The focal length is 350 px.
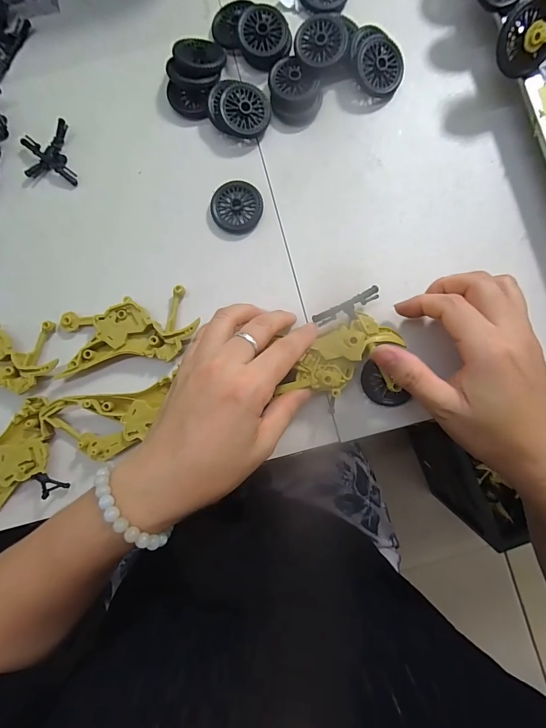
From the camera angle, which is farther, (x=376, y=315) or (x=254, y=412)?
(x=376, y=315)

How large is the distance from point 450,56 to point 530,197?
12.3 centimetres

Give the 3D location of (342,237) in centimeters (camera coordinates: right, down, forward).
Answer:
(5.2, -9.4, 26.4)

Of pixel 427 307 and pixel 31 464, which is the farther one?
pixel 31 464

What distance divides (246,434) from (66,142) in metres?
0.262

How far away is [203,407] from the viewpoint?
18.5 centimetres

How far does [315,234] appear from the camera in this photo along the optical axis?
0.869 ft

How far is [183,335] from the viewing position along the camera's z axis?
0.247 m

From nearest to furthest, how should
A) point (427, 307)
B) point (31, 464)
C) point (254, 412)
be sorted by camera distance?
1. point (254, 412)
2. point (427, 307)
3. point (31, 464)

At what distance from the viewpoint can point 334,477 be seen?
388mm

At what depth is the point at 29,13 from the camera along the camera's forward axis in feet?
0.907

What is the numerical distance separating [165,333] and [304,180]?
6.06 inches

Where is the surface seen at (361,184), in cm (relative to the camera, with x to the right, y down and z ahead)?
(6.6, -13.3, 26.4)

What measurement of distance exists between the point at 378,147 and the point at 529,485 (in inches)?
9.83

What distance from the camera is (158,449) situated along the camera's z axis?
189 millimetres

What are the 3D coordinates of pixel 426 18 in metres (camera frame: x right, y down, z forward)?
(0.117, -0.263, 0.269)

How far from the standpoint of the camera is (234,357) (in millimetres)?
201

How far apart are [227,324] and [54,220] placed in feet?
0.561

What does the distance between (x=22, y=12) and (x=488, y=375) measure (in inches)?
16.82

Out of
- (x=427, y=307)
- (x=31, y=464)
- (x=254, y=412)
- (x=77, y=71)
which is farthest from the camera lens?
(x=77, y=71)

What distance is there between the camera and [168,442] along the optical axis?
0.187m

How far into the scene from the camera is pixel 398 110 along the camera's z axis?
10.52 inches

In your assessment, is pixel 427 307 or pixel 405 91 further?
pixel 405 91
